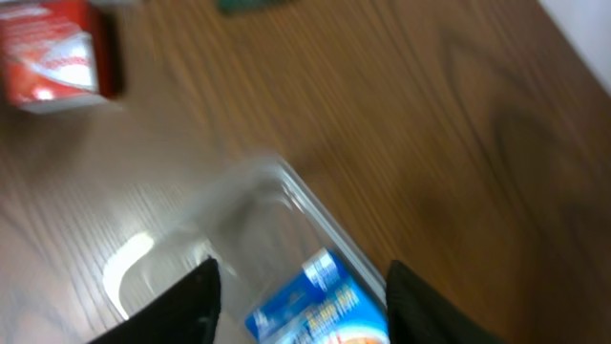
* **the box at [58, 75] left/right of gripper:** left
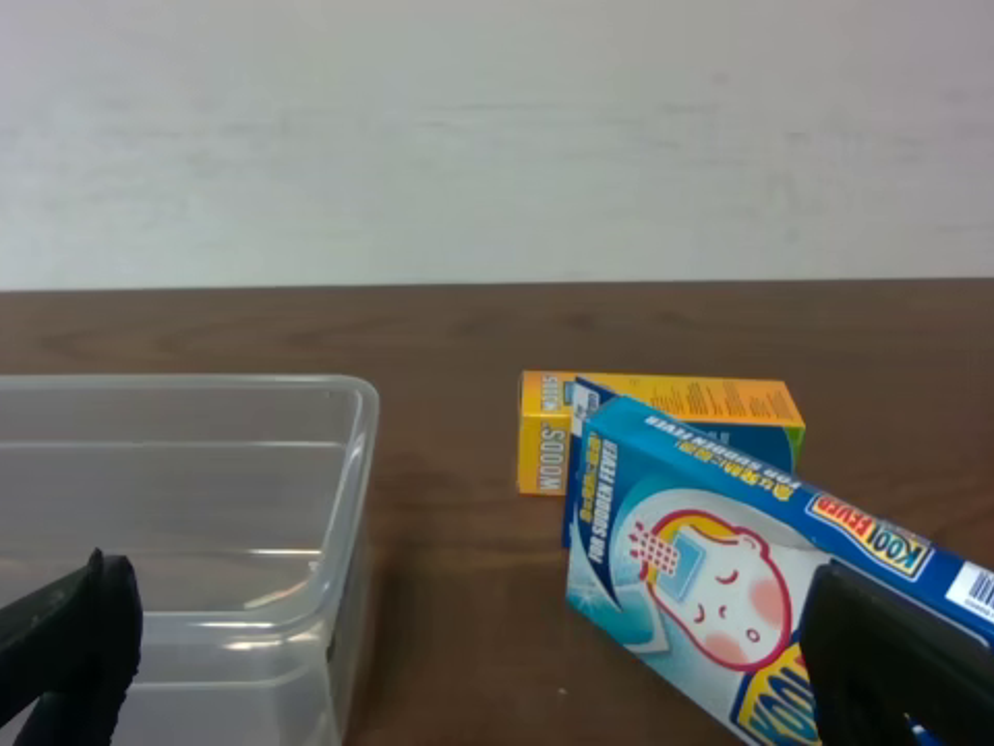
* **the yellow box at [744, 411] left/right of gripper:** right
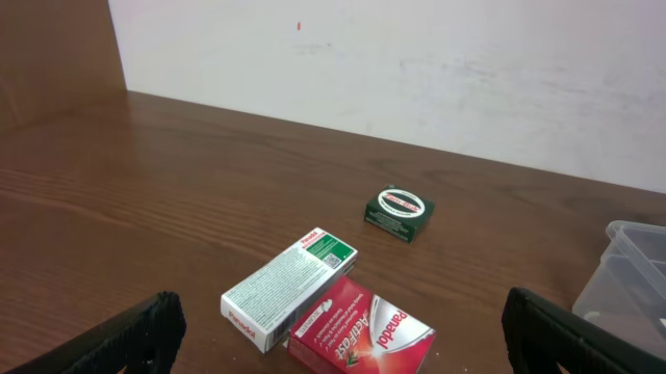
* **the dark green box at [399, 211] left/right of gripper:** right
